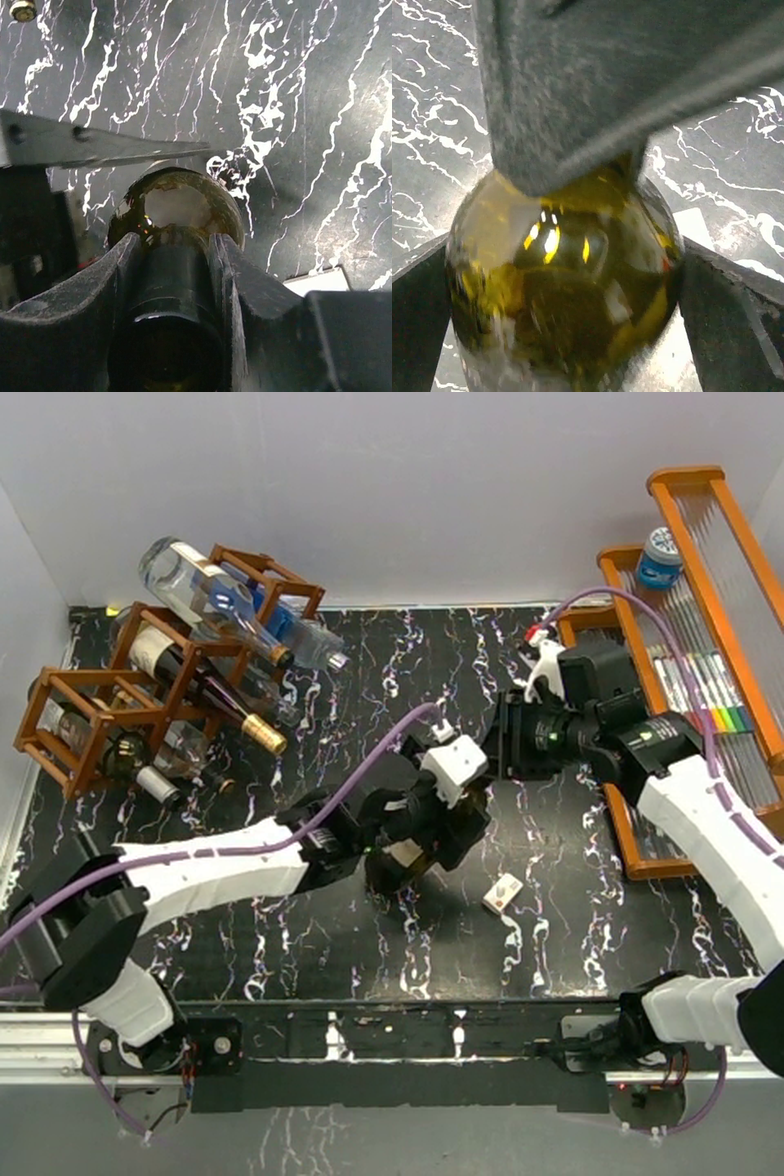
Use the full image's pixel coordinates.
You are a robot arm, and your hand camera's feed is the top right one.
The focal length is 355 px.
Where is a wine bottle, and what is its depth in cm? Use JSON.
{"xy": [561, 286], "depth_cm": 9.6}
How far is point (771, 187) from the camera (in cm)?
29.3
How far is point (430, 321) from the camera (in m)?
0.12
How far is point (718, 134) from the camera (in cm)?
30.8
